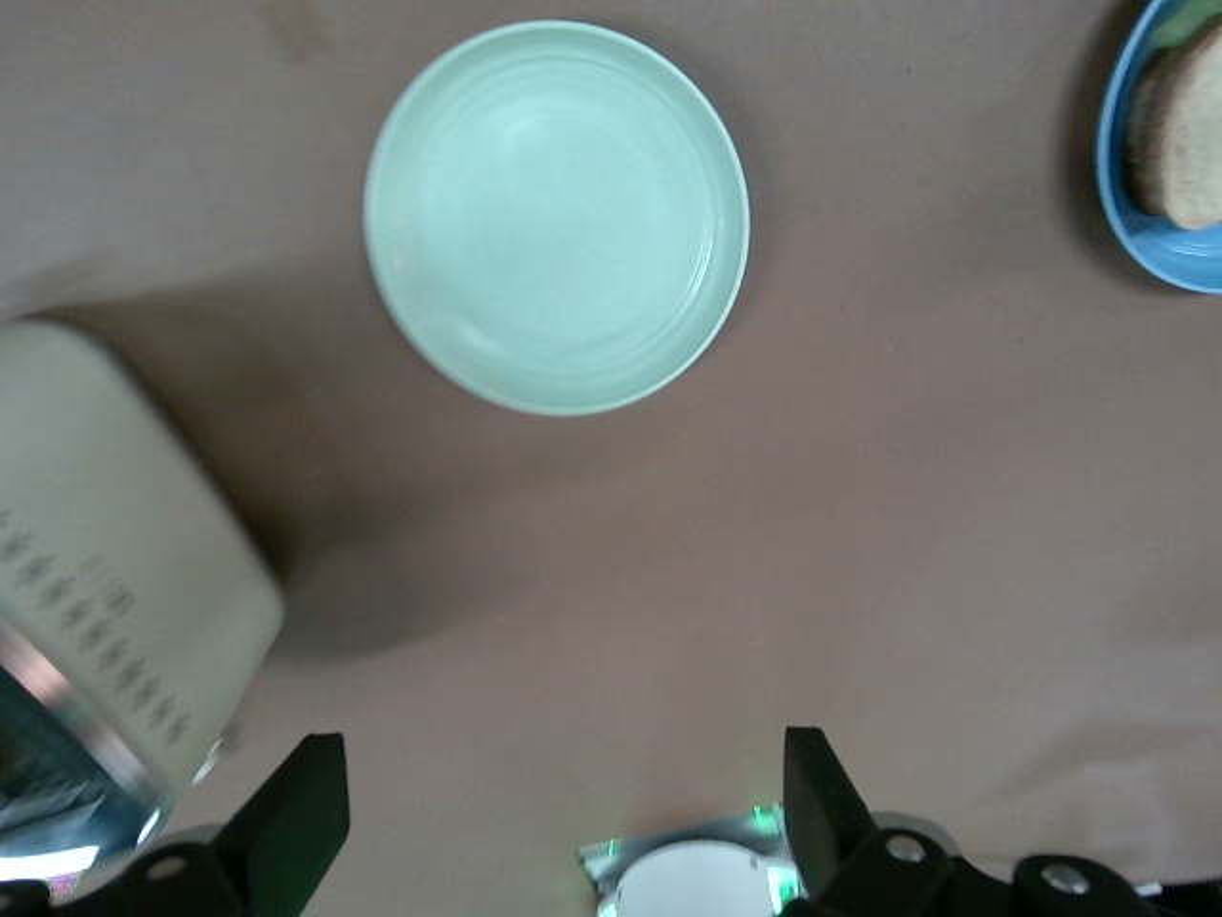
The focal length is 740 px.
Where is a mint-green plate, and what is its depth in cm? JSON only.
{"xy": [558, 220], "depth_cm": 40.0}
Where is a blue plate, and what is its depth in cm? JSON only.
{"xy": [1180, 256], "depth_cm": 41.0}
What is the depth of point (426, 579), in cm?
51.3
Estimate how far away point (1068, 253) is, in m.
0.421
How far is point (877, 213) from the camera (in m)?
0.408
